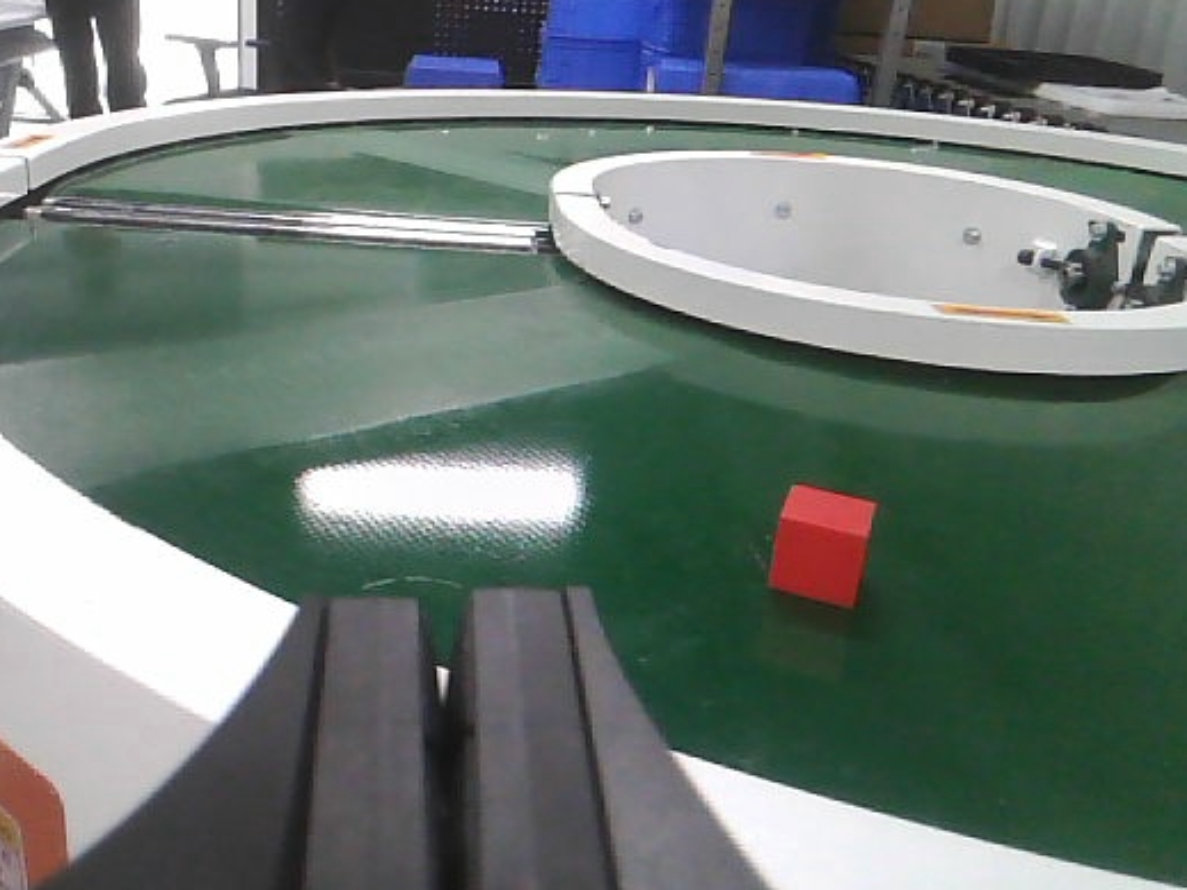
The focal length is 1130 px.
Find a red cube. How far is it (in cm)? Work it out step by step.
Position in the image: (822, 545)
Edge pixels: (809, 599), (834, 492)
Span in the image = √((834 − 809)² + (599 − 492)²) = 110 px
True span ≈ 4.7 cm
Distance from the camera = focal length × true span / span in the image = 1130 × 4.7 / 110 = 48.3 cm
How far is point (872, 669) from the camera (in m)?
0.429
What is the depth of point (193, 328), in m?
0.754
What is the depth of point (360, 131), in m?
1.594
